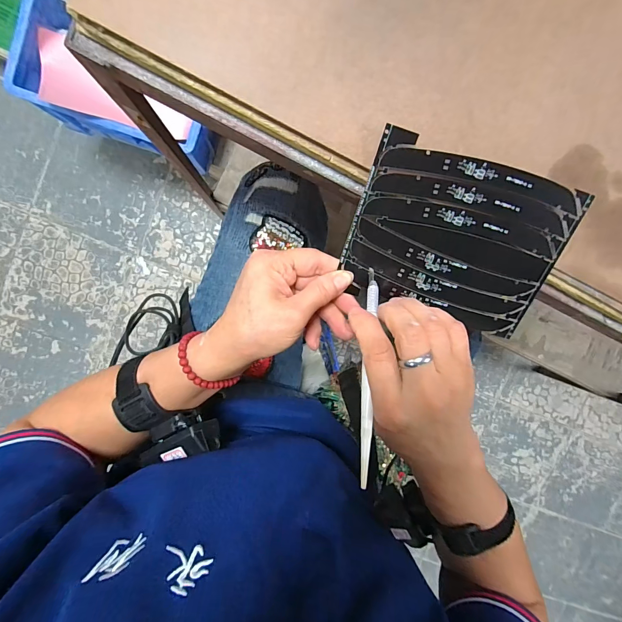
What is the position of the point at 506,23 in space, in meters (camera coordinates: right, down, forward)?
(0.138, -0.202, 0.240)

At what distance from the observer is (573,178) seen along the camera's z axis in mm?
258

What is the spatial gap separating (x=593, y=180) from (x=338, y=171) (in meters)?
0.197

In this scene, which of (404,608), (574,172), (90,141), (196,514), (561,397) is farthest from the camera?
(561,397)

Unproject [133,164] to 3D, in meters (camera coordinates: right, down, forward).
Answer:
(-0.491, -0.404, 0.941)

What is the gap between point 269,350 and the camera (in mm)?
244

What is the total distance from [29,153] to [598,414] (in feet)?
6.192

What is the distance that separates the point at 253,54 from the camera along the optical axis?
0.730ft

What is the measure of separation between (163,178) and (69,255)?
34.5 cm

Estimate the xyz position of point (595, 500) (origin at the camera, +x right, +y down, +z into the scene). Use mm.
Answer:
(953, 634, 1141)

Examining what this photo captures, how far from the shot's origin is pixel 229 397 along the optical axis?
392 mm

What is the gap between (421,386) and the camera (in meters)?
0.209

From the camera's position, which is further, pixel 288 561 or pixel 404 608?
pixel 404 608

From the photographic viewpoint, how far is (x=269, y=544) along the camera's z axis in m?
0.209

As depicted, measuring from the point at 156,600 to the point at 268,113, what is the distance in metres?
0.281

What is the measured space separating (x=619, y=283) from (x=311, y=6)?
30.8 cm

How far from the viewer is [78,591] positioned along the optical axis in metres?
0.160

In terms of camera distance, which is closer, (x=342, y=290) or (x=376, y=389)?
(x=376, y=389)

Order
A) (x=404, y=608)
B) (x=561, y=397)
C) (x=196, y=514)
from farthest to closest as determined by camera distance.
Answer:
(x=561, y=397) > (x=404, y=608) > (x=196, y=514)

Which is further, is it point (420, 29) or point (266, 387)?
point (266, 387)

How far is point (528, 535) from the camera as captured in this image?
1.142 metres

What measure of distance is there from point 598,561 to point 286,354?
145.3 cm

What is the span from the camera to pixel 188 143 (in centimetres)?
65.8
